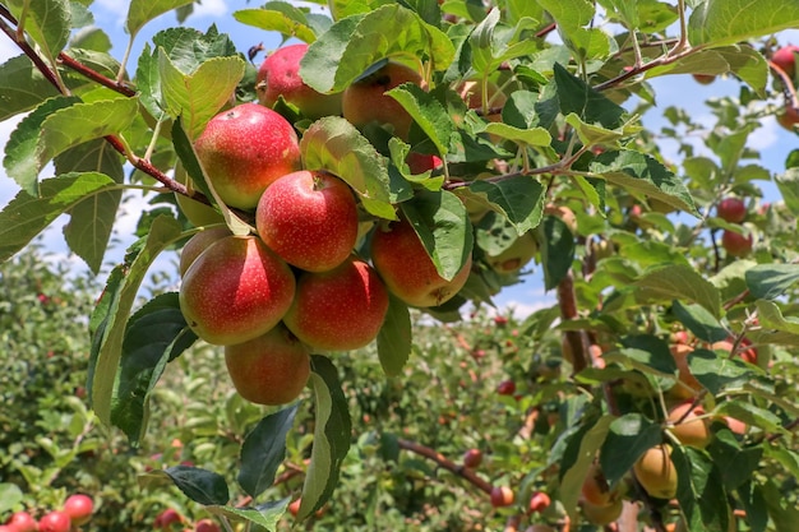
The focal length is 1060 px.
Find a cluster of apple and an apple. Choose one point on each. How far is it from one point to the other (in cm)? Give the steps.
Cluster of apple: at (296, 239), depth ≈ 63.5 cm
Apple: at (236, 291), depth ≈ 63.8 cm
Difference in the image plane ≈ 4.8 cm
Depth difference = 63.8 - 63.5 = 0.3 cm
Total distance = sqrt(difference in the image plane^2 + depth difference^2) = sqrt(4.8^2 + 0.3^2) = 4.8 cm
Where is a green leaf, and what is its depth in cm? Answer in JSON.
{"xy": [123, 310], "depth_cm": 62.0}
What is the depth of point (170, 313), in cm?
71.1
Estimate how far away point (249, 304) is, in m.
0.645
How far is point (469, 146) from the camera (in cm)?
65.8
